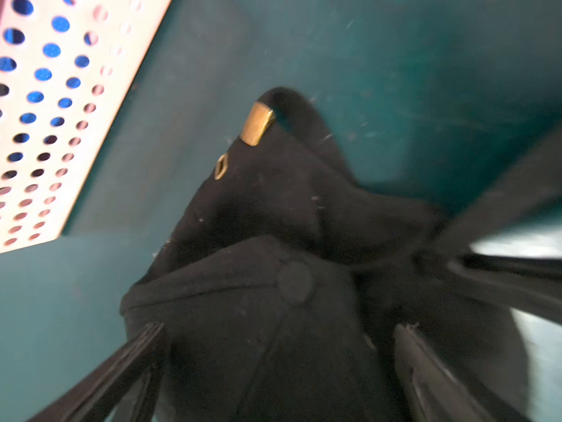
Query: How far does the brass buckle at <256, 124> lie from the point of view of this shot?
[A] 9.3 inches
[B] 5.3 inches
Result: [B] 5.3 inches
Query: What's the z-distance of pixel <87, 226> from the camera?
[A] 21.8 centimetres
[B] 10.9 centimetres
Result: [A] 21.8 centimetres
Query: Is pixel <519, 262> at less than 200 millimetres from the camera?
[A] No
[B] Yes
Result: [B] Yes
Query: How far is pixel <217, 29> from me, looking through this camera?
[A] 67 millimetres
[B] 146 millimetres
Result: [B] 146 millimetres
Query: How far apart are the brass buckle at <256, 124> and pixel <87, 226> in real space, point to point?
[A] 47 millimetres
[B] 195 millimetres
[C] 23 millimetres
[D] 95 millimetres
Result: [B] 195 millimetres
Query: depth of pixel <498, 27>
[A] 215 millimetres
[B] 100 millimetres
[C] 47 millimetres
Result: [B] 100 millimetres
